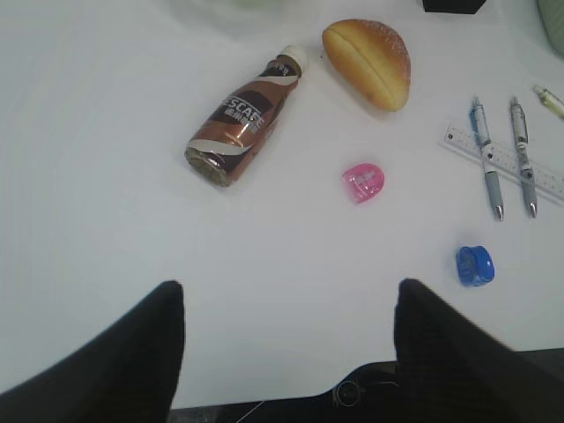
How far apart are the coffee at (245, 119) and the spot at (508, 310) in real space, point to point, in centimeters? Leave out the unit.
33.3

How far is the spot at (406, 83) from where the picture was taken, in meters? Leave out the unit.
0.455

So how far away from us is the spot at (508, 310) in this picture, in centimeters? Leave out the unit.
45.4

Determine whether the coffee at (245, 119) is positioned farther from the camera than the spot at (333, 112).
no

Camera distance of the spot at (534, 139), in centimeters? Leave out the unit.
52.1

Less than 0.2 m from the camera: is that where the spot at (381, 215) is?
no

